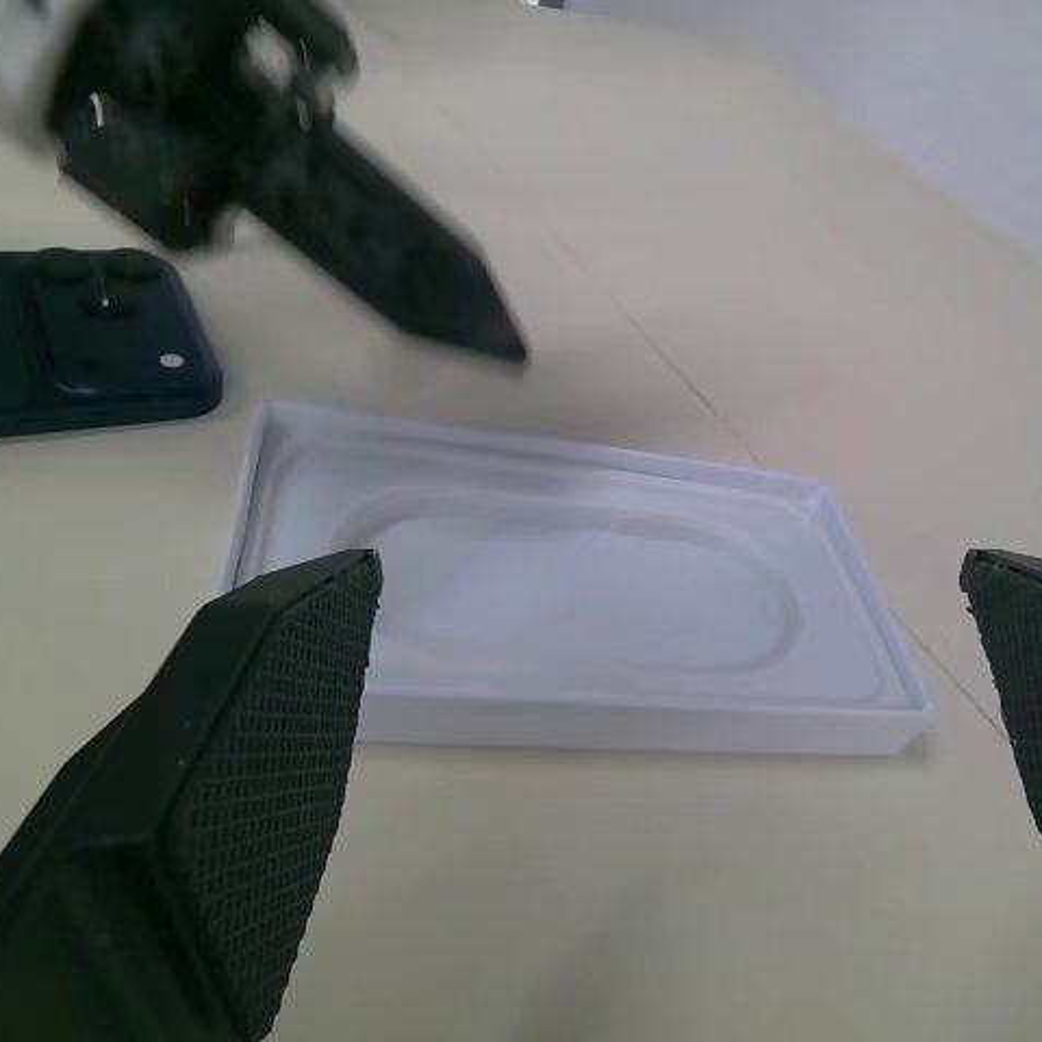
To slide the phone toward the centre of the photo, which side of it should you push on, right or left?
Answer: left
Would turning the camera to the right make the phone drift toward the edge of the frame?
Answer: yes
